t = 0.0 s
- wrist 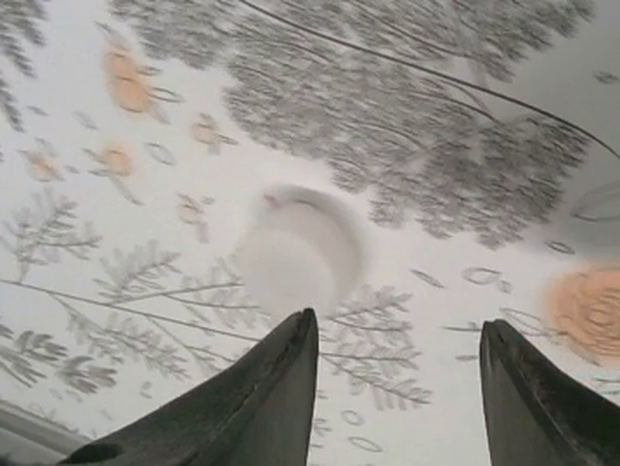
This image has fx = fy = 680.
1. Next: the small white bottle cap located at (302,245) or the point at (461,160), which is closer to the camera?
point at (461,160)
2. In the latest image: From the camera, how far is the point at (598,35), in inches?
5.1
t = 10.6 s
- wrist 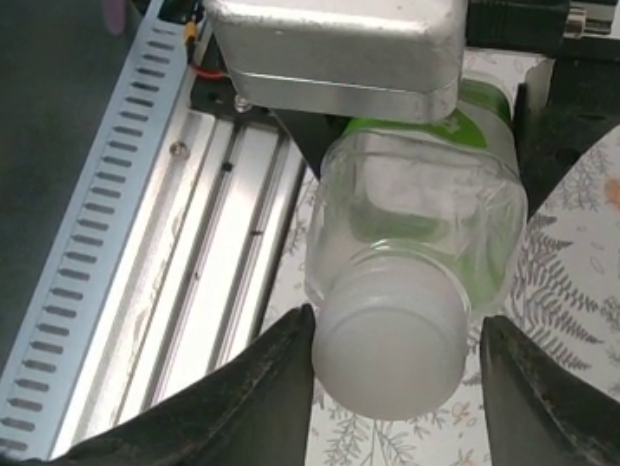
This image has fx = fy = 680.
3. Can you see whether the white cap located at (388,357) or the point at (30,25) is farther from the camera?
point at (30,25)
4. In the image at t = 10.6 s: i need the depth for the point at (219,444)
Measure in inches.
3.2
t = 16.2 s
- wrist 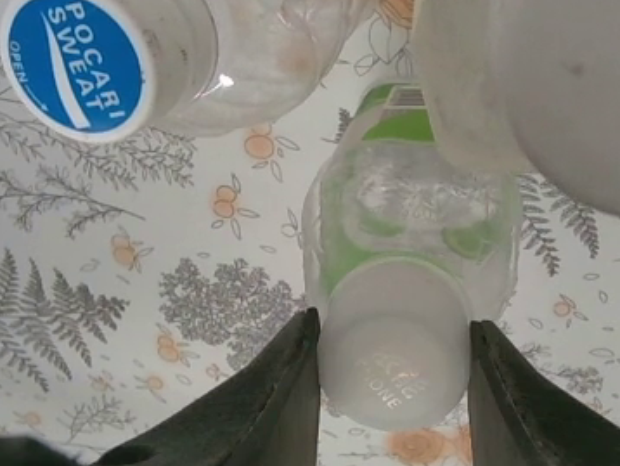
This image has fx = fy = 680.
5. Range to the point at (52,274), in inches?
14.3
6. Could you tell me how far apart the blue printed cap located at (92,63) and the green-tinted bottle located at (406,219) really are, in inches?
3.1
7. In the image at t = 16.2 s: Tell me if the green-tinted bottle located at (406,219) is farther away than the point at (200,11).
yes
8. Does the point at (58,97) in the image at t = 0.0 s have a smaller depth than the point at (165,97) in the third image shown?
no
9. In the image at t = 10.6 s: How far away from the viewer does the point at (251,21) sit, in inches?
4.3
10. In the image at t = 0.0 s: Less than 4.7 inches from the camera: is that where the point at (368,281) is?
no
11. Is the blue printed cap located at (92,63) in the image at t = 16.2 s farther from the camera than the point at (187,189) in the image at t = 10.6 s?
no
